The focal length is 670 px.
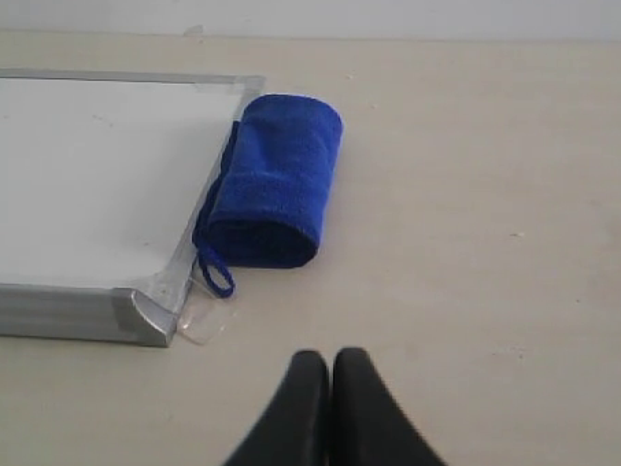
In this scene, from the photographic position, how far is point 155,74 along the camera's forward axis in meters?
0.602

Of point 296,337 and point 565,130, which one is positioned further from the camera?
point 565,130

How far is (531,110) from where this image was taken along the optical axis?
0.528 m

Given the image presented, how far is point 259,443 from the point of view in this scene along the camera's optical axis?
83mm

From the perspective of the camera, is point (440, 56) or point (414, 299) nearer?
point (414, 299)

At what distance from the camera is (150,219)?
43.5 cm

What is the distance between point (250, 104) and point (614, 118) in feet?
0.909

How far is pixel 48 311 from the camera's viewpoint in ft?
1.161

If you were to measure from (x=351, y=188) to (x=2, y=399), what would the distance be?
0.788ft

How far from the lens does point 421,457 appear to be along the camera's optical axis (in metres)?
0.079

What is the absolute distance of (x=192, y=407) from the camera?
1.060ft

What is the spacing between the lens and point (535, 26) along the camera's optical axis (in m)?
0.620

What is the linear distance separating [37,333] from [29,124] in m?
0.239

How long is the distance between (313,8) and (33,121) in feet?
0.894

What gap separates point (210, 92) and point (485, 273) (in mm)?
299

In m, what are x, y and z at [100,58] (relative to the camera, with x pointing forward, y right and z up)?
(0.642, -0.197, 0.164)

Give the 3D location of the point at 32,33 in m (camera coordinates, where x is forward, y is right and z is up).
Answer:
(0.699, -0.282, 0.203)

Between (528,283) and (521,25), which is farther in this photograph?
(521,25)

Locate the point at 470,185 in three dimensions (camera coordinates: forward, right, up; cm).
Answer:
(45.0, 10.8, 3.2)

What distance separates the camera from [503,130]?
50.5 cm

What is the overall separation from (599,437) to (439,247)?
14.3 centimetres
